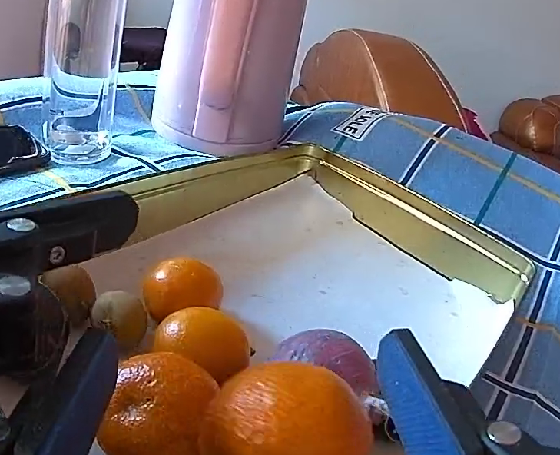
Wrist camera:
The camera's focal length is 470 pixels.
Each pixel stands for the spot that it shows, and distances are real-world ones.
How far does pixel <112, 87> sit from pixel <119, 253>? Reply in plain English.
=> The 3D distance between pixel <119, 253> and pixel <112, 87> comes to 17.1 cm.
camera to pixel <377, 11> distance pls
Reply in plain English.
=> Pixel <377, 11> is at a depth of 227.1 cm.
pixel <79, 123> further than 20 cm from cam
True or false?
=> True.
